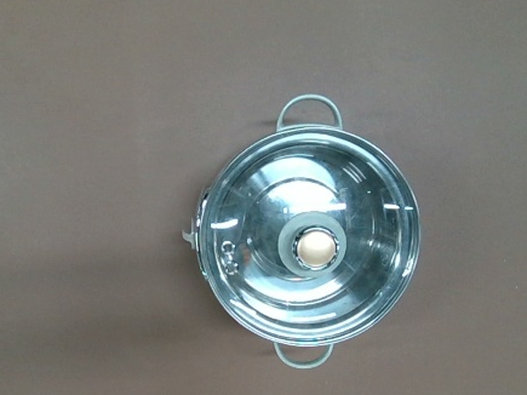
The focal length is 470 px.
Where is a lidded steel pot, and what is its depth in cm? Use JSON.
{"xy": [308, 245], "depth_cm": 46.1}
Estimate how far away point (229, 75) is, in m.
0.61
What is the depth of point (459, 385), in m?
0.67
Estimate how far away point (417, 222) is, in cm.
50.9
